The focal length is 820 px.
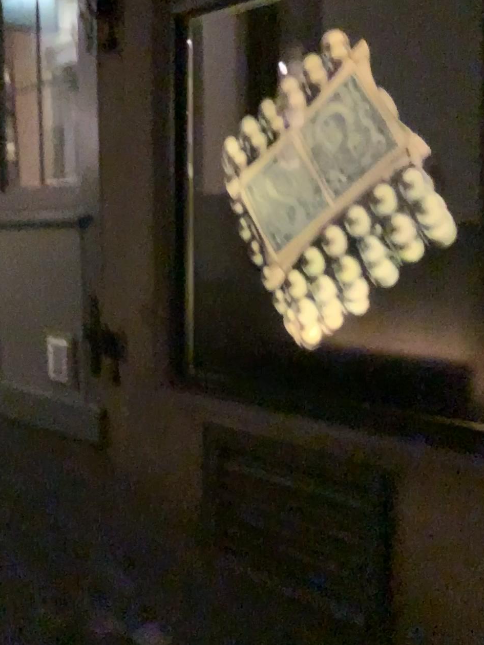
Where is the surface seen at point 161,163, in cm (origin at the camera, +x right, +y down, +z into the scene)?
(-26, -51, 260)

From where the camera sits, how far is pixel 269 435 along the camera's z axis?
2265 mm

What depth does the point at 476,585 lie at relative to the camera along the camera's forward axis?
1823 millimetres

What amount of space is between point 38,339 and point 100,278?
1.62ft

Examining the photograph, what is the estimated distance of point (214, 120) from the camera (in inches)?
98.4

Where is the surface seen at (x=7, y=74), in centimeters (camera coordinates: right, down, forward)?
(-97, -103, 332)

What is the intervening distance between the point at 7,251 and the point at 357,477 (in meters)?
1.95

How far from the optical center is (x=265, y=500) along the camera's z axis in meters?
2.29

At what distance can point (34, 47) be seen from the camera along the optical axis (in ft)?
10.4

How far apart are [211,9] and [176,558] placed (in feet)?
5.46

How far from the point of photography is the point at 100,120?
281 cm

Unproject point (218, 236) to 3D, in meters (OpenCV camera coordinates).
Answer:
(-0.07, -0.28, 2.64)

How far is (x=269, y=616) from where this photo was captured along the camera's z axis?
2.24 meters

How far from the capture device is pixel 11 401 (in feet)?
11.2

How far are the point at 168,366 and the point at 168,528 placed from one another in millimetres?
510

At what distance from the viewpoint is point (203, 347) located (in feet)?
8.65
